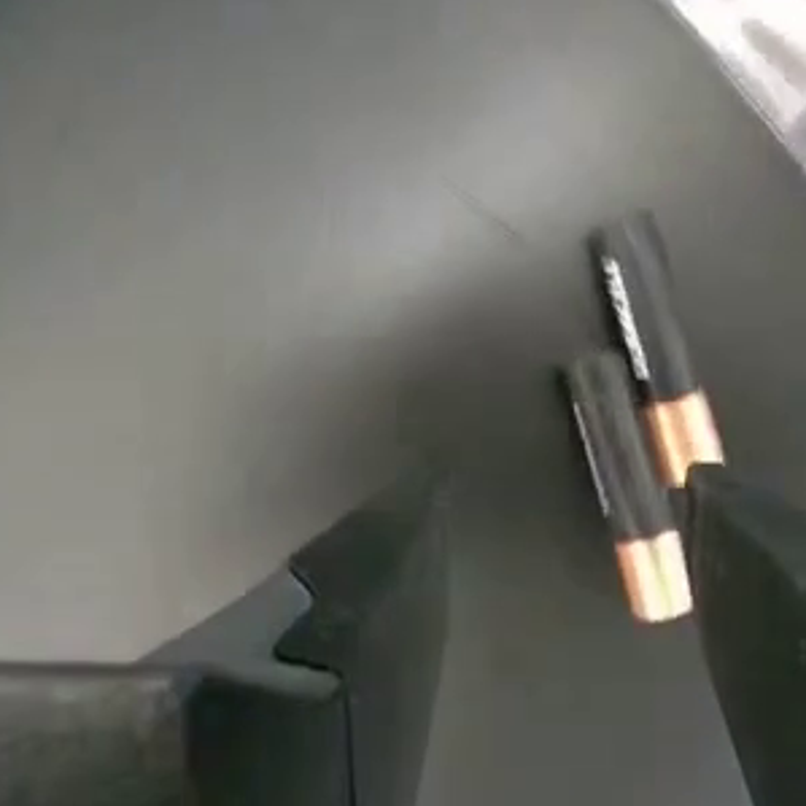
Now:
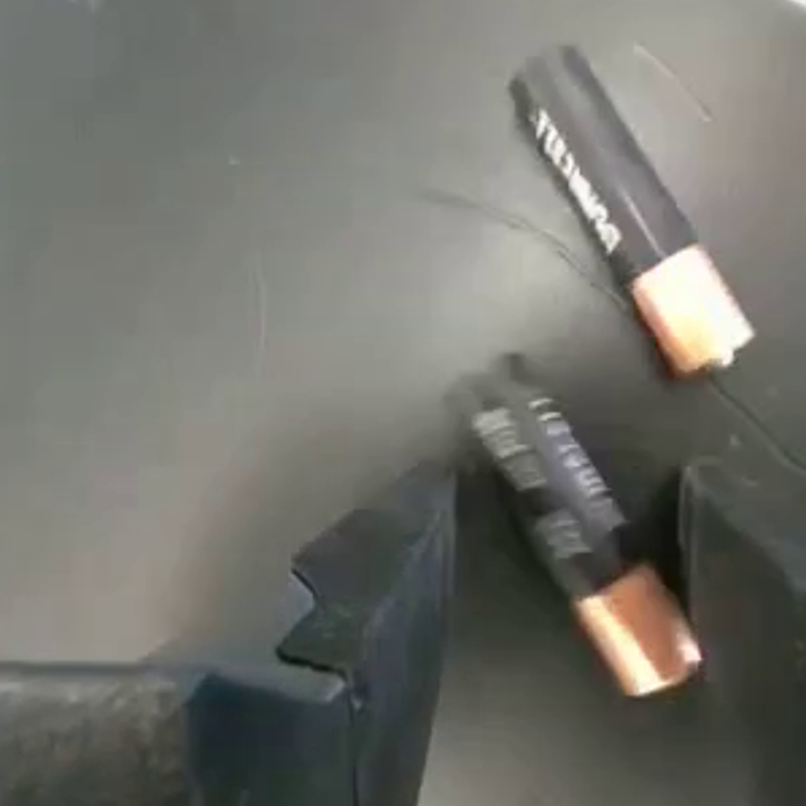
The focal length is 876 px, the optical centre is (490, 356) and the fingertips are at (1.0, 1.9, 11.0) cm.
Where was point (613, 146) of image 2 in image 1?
[669, 311]
